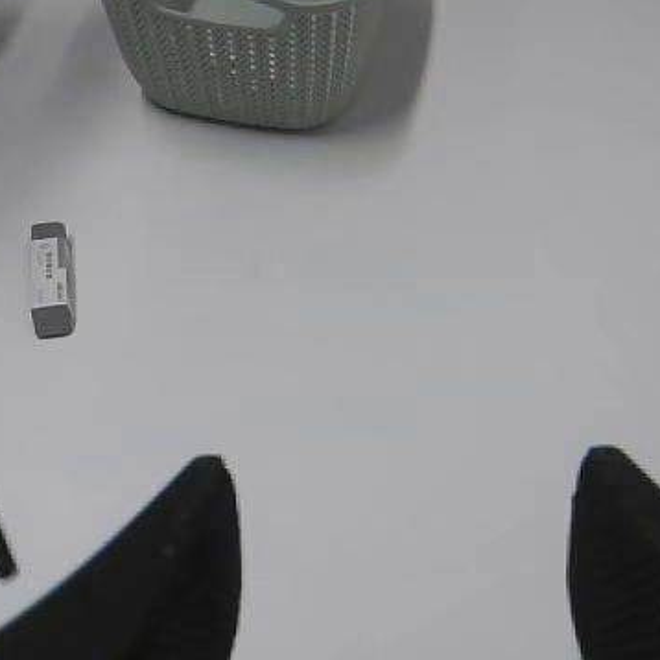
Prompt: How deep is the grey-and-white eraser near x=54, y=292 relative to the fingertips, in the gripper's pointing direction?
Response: 11.2 in.

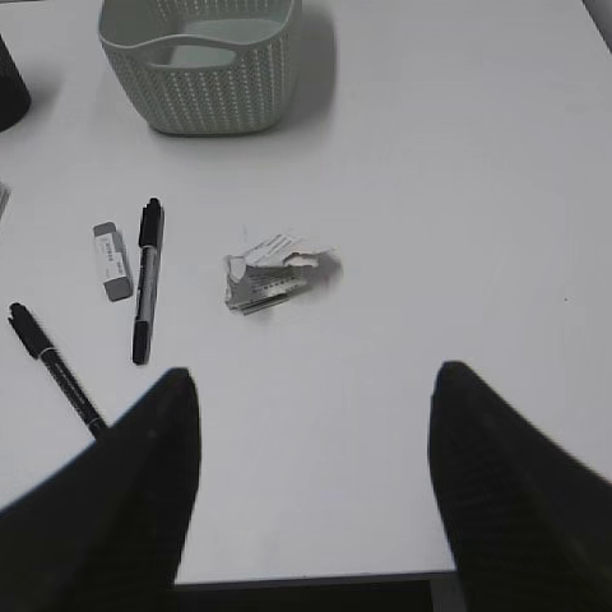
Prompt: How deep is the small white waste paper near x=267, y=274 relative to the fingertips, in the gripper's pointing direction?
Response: 10.9 in.

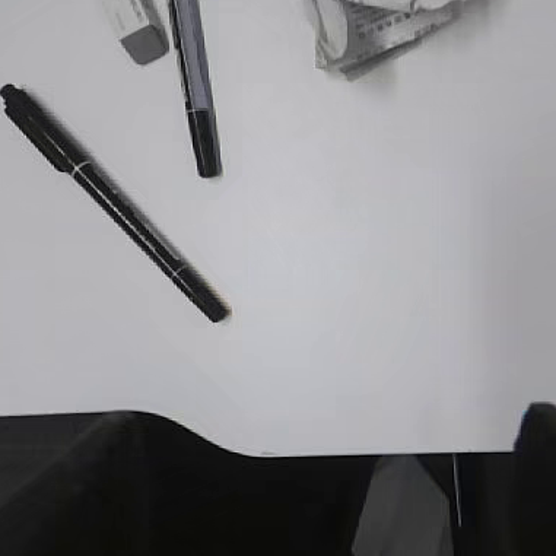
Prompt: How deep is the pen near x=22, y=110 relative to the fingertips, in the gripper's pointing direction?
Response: 8.7 in.

